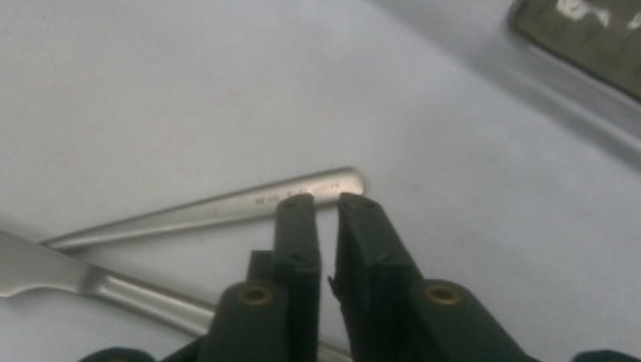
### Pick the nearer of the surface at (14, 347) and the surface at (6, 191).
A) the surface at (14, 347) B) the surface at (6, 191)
A)

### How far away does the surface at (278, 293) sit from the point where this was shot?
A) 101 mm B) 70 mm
B)

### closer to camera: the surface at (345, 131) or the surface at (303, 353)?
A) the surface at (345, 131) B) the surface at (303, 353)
B)

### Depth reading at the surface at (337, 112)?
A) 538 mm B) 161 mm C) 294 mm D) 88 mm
B)

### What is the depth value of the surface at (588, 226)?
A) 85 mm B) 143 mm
B)

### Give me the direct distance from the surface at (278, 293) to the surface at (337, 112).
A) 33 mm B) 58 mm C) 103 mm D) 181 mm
C)

